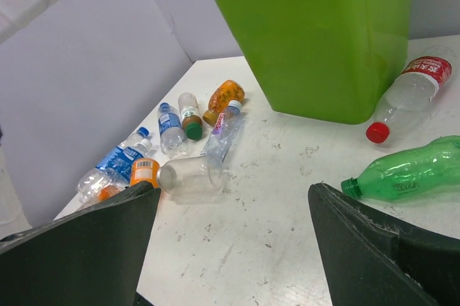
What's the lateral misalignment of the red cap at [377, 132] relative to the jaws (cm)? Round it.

22 cm right

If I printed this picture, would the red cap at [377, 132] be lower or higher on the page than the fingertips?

Higher

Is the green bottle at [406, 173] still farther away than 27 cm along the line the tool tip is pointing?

No

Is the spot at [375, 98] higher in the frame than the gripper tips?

Yes

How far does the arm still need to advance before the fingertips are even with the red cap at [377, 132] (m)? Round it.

~0.22 m

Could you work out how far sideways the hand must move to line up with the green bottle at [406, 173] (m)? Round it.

0.22 m right

